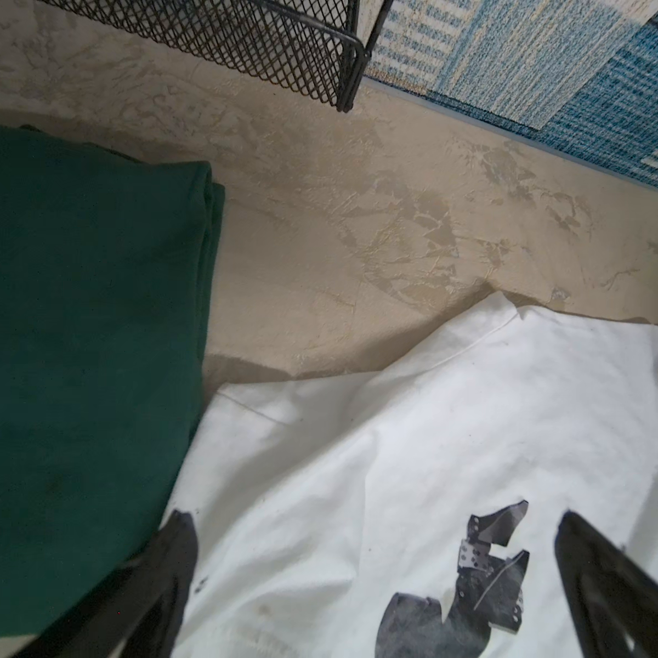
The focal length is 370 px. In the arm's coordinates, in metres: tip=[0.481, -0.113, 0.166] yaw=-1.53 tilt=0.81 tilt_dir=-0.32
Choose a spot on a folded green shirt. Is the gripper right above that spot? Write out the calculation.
Folded green shirt: pixel (13, 313)
Spot straight below the gripper: (297, 478)
Gap right in the image ≈ -0.139 m
Gap up in the image ≈ 0.075 m
Image right, in the arm's axes = (cos(yaw), sin(yaw)) = (cos(-1.53), sin(-1.53)) = (0.041, -0.999)
Image up, in the arm's axes = (-sin(yaw), cos(yaw)) = (0.999, 0.041)
Move = gap right × image right + gap up × image up = -0.139 × (0.041, -0.999) + 0.075 × (0.999, 0.041) = (0.069, 0.142) m
Target = tip + move = (0.481, -0.113) + (0.069, 0.142) = (0.550, 0.029) m
Length of the move = √(0.069² + 0.142²) = 0.158 m
Lined up (within 0.02 m)? 0.158 ≥ 0.02, so no
